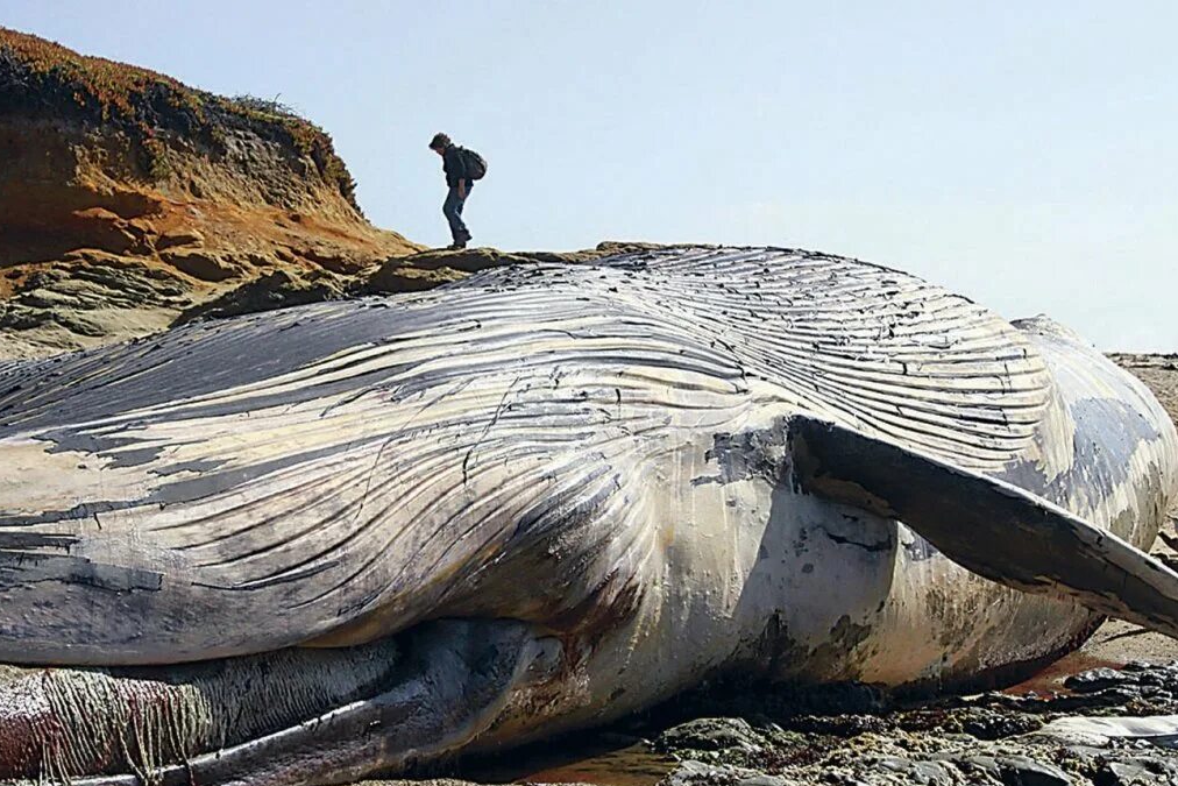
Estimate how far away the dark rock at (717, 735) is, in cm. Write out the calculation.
Edge pixels: (655, 740), (766, 742)
Real span ≈ 31.8 cm
Apparent span = √((766 − 655)² + (742 − 740)²) = 111 px
Focal length ≈ 1590 px
Distance from the camera = focal length × real span / apparent span = 1590 × 31.8 / 111 = 455.5 cm
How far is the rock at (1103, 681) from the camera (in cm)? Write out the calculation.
Edge pixels: (1061, 688), (1145, 679)
Real span ≈ 31.4 cm
Apparent span = √((1145 − 1061)² + (688 − 679)²) = 84 px
Distance from the camera = focal length × real span / apparent span = 1590 × 31.4 / 84 = 594.4 cm
